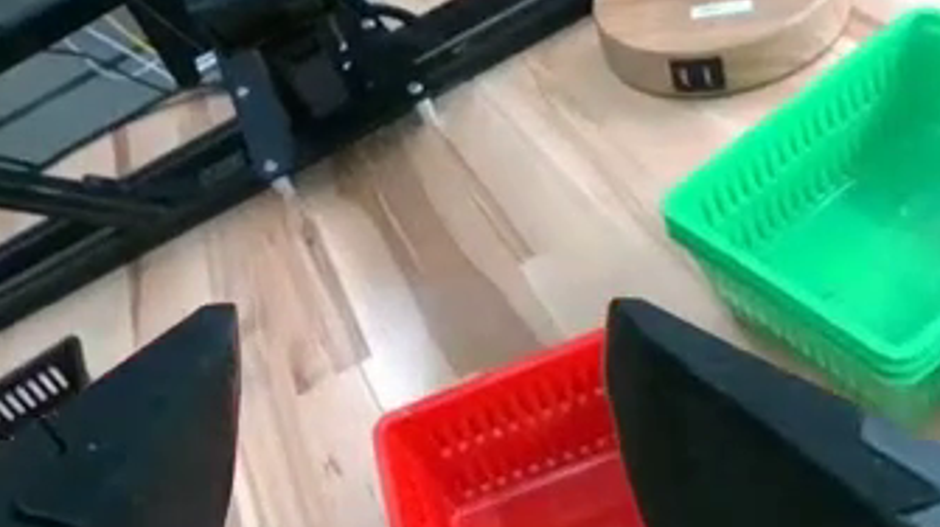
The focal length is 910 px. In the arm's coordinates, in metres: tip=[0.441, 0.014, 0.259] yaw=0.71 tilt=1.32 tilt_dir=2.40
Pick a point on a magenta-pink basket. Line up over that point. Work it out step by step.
Magenta-pink basket: at (531, 514)
Where the gripper would land: below the image
Gap right in the image ≈ -0.038 m
Gap up in the image ≈ 0.132 m
Image right, in the arm's axes = (cos(yaw), sin(yaw)) = (cos(0.71), sin(0.71)) = (0.758, 0.652)
Image up, in the arm's axes = (-sin(yaw), cos(yaw)) = (-0.652, 0.758)
Move = gap right × image right + gap up × image up = -0.038 × (0.758, 0.652) + 0.132 × (-0.652, 0.758) = (-0.115, 0.075) m
New position = tip + move = (0.441, 0.014) + (-0.115, 0.075) = (0.326, 0.089) m
Length of the move = √((-0.115)² + 0.075²) = 0.137 m
Lined up already (within 0.02 m)? 0.137 ≥ 0.02, so no
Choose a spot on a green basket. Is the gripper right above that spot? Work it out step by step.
Green basket: at (932, 211)
Where the gripper would land: below the image
Gap right in the image ≈ 0.157 m
Gap up in the image ≈ 0.227 m
Image right, in the arm's axes = (cos(yaw), sin(yaw)) = (cos(0.71), sin(0.71)) = (0.758, 0.652)
Image up, in the arm's axes = (-sin(yaw), cos(yaw)) = (-0.652, 0.758)
Move = gap right × image right + gap up × image up = 0.157 × (0.758, 0.652) + 0.227 × (-0.652, 0.758) = (-0.029, 0.274) m
New position = tip + move = (0.441, 0.014) + (-0.029, 0.274) = (0.412, 0.288) m
Length of the move = √((-0.029)² + 0.274²) = 0.276 m
Lined up (within 0.02 m)? 0.276 ≥ 0.02, so no
